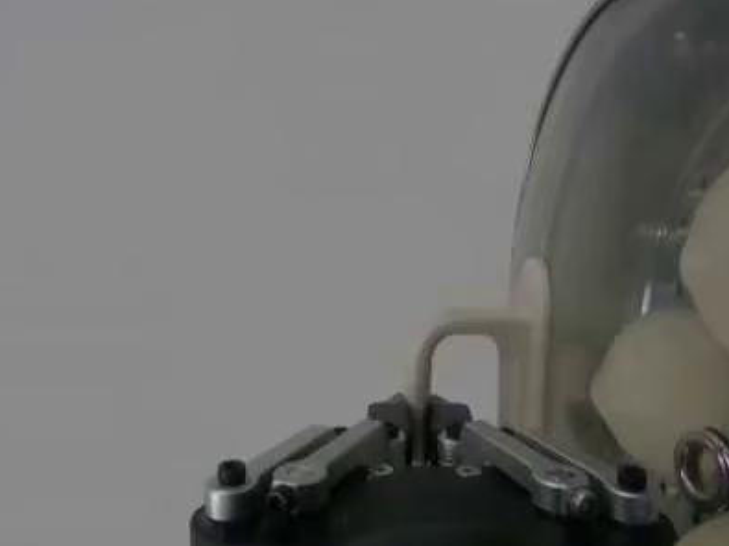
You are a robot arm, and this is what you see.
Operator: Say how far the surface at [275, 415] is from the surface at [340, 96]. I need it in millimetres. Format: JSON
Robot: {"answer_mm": 259}
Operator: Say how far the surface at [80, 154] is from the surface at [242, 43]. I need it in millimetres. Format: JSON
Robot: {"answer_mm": 153}
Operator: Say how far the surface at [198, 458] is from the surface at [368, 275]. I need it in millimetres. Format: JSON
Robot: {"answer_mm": 198}
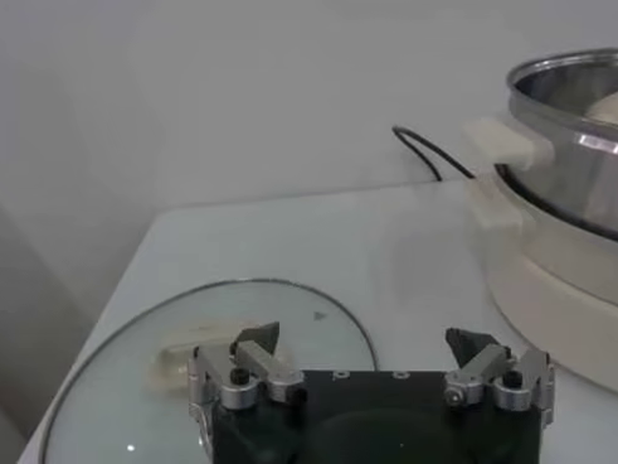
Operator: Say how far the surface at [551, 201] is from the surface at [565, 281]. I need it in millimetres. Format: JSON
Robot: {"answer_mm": 69}
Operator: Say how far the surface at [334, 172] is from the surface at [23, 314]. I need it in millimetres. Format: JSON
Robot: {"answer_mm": 601}
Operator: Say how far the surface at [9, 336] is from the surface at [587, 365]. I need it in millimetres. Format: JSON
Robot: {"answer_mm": 904}
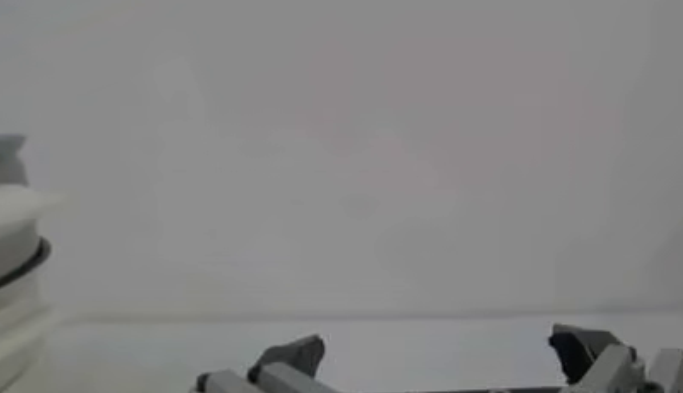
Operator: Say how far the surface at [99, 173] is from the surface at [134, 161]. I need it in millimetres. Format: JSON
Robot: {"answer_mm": 42}
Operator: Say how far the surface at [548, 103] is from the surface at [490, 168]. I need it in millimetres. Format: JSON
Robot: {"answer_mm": 82}
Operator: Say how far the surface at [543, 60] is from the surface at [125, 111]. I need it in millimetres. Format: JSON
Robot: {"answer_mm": 420}
